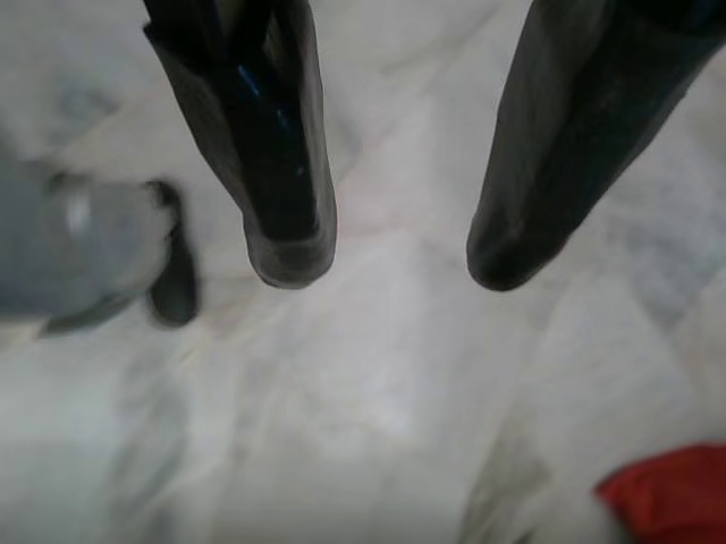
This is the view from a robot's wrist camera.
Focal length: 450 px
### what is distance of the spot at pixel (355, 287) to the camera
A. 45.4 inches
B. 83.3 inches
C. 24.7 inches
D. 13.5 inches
C.

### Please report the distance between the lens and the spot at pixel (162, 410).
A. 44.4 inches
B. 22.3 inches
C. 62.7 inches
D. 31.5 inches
B.

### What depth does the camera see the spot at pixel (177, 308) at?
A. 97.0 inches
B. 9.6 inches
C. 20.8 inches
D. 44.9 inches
C.

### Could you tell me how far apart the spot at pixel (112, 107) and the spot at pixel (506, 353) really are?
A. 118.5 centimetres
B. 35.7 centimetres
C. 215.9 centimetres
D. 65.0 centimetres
D.

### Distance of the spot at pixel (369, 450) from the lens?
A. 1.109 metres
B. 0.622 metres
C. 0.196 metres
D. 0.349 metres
B.

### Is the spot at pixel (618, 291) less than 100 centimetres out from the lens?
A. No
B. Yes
B.

